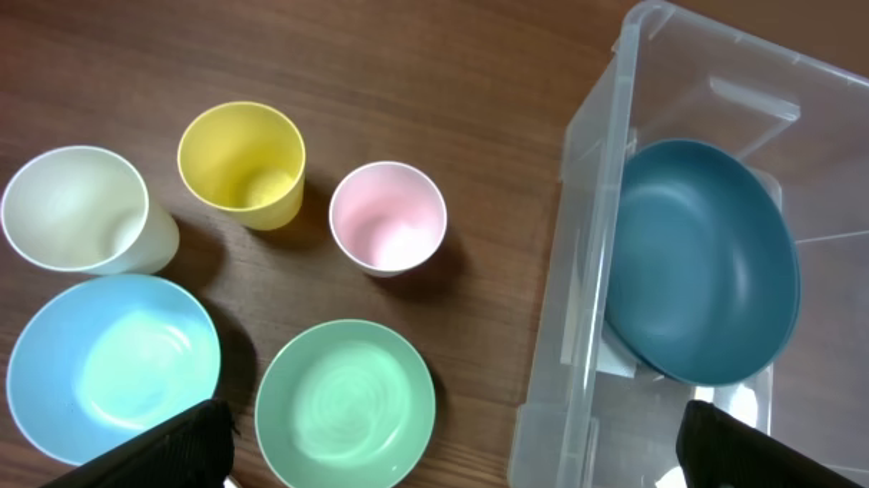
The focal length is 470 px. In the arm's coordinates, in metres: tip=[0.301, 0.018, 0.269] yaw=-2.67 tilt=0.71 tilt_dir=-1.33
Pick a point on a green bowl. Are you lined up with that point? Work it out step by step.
Green bowl: at (347, 410)
Where the gripper would land, going straight down: (387, 383)
Offset right in the image ≈ -0.029 m
Offset up in the image ≈ -0.020 m
Image right, in the arm's axes = (cos(yaw), sin(yaw)) = (cos(-2.67), sin(-2.67)) = (-0.891, -0.454)
Image up, in the arm's axes = (-sin(yaw), cos(yaw)) = (0.454, -0.891)
Move = offset right * image right + offset up * image up = -0.029 * (-0.891, -0.454) + (-0.020) * (0.454, -0.891) = (0.017, 0.031) m
Target = tip + move = (0.301, 0.018) + (0.017, 0.031) = (0.318, 0.049) m
Length of the move = sqrt(0.017^2 + 0.031^2) = 0.035 m
Lined up (within 0.02 m)? 0.035 >= 0.02, so no
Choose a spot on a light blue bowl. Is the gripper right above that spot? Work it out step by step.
Light blue bowl: at (110, 368)
Where the gripper would land, going straight down: (387, 383)
Offset right in the image ≈ -0.195 m
Offset up in the image ≈ 0.010 m
Image right, in the arm's axes = (cos(yaw), sin(yaw)) = (cos(-2.67), sin(-2.67)) = (-0.891, -0.454)
Image up, in the arm's axes = (-sin(yaw), cos(yaw)) = (0.454, -0.891)
Move = offset right * image right + offset up * image up = -0.195 * (-0.891, -0.454) + 0.010 * (0.454, -0.891) = (0.178, 0.080) m
Target = tip + move = (0.301, 0.018) + (0.178, 0.080) = (0.479, 0.098) m
Length of the move = sqrt(0.178^2 + 0.080^2) = 0.195 m
Lined up (within 0.02 m)? 0.195 >= 0.02, so no
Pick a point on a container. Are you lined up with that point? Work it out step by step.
Container: at (574, 357)
Where the gripper would land, going straight down: (387, 383)
Offset right in the image ≈ 0.101 m
Offset up in the image ≈ 0.018 m
Image right, in the arm's axes = (cos(yaw), sin(yaw)) = (cos(-2.67), sin(-2.67)) = (-0.891, -0.454)
Image up, in the arm's axes = (-sin(yaw), cos(yaw)) = (0.454, -0.891)
Move = offset right * image right + offset up * image up = 0.101 * (-0.891, -0.454) + 0.018 * (0.454, -0.891) = (-0.082, -0.062) m
Target = tip + move = (0.301, 0.018) + (-0.082, -0.062) = (0.219, -0.044) m
Length of the move = sqrt((-0.082)^2 + (-0.062)^2) = 0.103 m
Lined up (within 0.02 m)? 0.103 >= 0.02, so no
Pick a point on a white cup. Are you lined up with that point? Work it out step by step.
White cup: at (79, 208)
Where the gripper would land, going straight down: (387, 383)
Offset right in the image ≈ -0.212 m
Offset up in the image ≈ 0.113 m
Image right, in the arm's axes = (cos(yaw), sin(yaw)) = (cos(-2.67), sin(-2.67)) = (-0.891, -0.454)
Image up, in the arm's axes = (-sin(yaw), cos(yaw)) = (0.454, -0.891)
Move = offset right * image right + offset up * image up = -0.212 * (-0.891, -0.454) + 0.113 * (0.454, -0.891) = (0.240, -0.004) m
Target = tip + move = (0.301, 0.018) + (0.240, -0.004) = (0.541, 0.014) m
Length of the move = sqrt(0.240^2 + (-0.004)^2) = 0.240 m
Lined up (within 0.02 m)? 0.240 >= 0.02, so no
